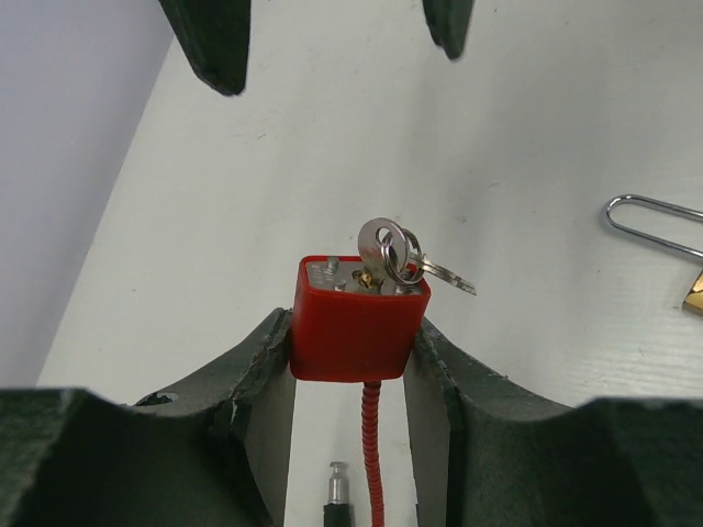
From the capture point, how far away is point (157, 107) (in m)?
0.610

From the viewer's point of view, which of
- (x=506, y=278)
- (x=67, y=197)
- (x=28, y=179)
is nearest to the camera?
(x=506, y=278)

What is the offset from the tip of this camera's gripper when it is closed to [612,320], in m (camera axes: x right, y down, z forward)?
(0.133, 0.009, 0.069)

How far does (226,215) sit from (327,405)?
227mm

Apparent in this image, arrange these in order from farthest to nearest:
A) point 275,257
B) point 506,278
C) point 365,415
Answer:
point 275,257 > point 506,278 > point 365,415

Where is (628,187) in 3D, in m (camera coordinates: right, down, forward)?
(0.153, -0.045, 0.236)

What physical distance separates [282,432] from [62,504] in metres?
0.077

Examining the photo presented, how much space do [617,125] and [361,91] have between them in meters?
0.212

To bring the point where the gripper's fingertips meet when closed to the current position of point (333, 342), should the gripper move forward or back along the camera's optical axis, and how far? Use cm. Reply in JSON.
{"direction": "back", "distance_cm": 3.7}

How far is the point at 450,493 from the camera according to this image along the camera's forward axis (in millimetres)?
69

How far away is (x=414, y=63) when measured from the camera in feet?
1.180

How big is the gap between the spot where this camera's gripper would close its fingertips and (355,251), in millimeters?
178

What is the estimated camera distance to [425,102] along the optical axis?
0.337m

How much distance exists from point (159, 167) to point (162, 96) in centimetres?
14.3

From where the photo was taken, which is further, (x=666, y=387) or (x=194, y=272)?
(x=194, y=272)

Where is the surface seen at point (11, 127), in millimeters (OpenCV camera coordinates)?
(-423, -174, 529)

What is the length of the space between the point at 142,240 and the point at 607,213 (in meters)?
0.472

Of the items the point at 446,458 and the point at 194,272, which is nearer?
the point at 446,458

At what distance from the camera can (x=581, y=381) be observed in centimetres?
21.6

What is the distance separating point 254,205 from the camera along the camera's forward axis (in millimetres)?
409

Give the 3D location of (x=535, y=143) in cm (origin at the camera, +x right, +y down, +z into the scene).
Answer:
(11.8, -8.0, 27.5)

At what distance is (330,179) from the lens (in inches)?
14.42

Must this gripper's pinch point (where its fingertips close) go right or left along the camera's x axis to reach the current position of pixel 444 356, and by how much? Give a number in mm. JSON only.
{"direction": "right", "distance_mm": 21}

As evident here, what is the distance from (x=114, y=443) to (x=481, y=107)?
32.0 centimetres

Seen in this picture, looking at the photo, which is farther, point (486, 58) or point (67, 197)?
point (67, 197)

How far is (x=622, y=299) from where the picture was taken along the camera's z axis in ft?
0.719

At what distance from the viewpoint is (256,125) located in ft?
1.494
